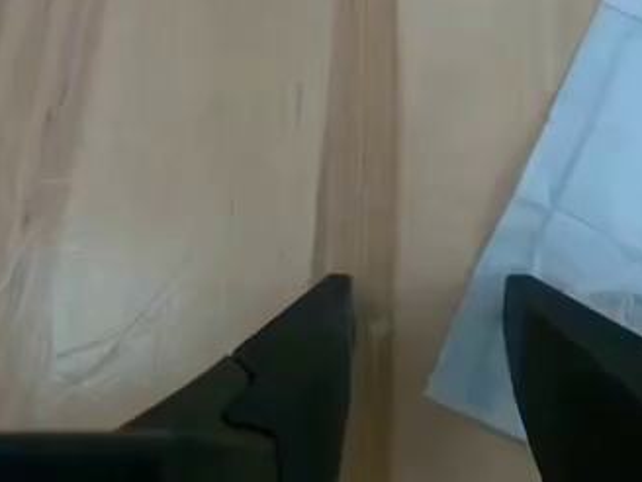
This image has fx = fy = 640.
What's the z-distance of the plain white packet at 597,228 from the camera? I need it in cm.

Approx. 11.7 cm.

Looking at the image, how far left or right of the fingertips is the plain white packet at 597,228? I need it in cm.

Right: 3.1 cm.

